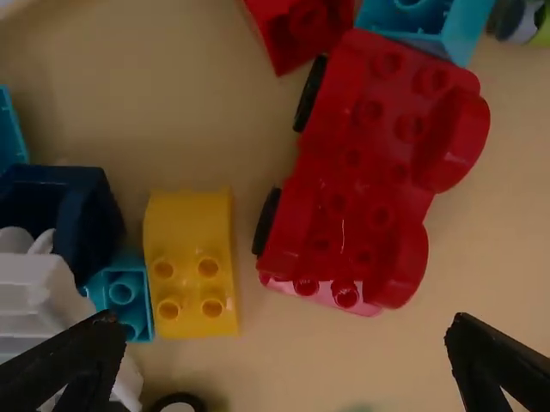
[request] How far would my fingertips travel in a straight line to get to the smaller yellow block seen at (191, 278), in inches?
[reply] I'd put it at 1.8in.
